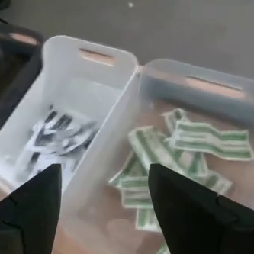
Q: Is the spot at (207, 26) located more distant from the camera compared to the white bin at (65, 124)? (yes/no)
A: yes
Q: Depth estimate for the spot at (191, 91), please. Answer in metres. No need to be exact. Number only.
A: 0.29
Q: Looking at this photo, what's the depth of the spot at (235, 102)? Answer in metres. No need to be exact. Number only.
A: 0.28
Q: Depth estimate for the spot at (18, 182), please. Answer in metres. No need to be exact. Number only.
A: 0.31
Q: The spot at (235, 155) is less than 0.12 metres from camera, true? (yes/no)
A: no
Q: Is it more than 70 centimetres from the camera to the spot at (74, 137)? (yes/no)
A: no
